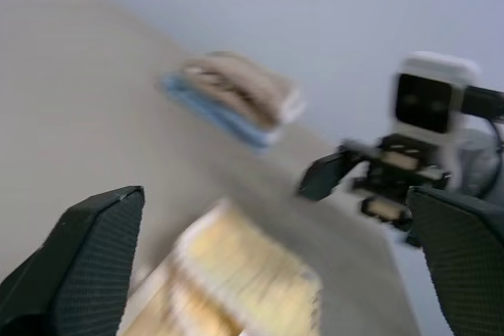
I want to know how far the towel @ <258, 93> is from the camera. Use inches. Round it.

about 18 in

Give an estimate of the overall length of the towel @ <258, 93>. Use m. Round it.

about 0.14 m

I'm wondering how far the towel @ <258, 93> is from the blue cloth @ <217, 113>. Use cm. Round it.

about 6 cm

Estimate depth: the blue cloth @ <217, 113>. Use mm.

about 490 mm

